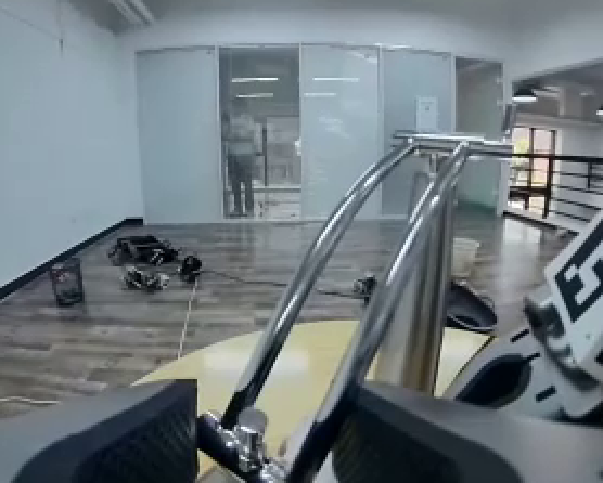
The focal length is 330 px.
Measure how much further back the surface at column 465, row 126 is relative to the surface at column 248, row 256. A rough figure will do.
2.0 m
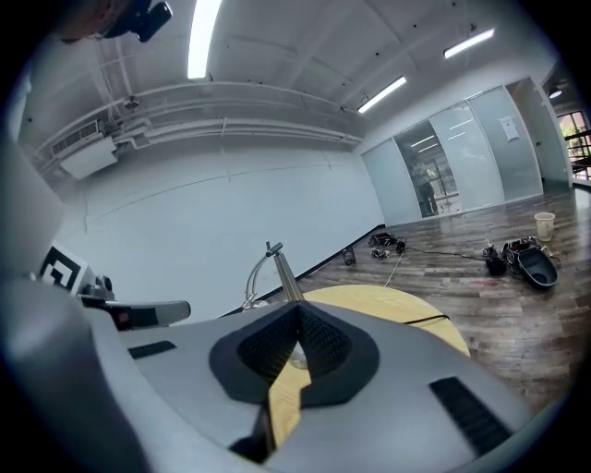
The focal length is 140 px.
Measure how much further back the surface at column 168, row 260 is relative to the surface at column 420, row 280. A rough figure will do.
0.4 m
